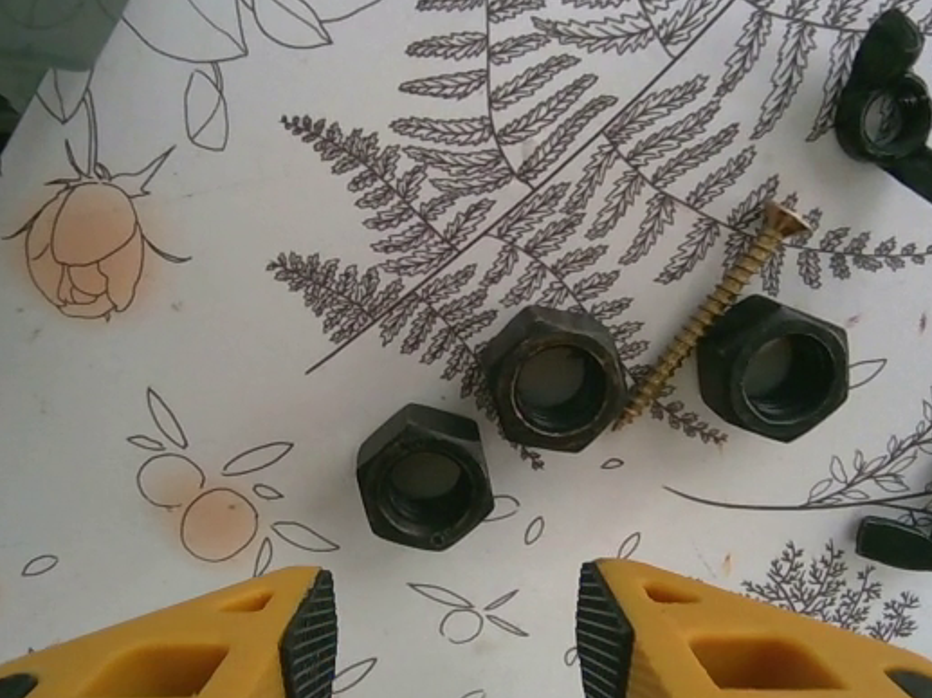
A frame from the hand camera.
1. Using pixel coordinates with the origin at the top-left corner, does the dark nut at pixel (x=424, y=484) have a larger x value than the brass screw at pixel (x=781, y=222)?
no
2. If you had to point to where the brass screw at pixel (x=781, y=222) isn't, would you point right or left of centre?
left
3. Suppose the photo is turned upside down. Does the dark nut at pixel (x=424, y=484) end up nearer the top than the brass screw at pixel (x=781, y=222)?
yes
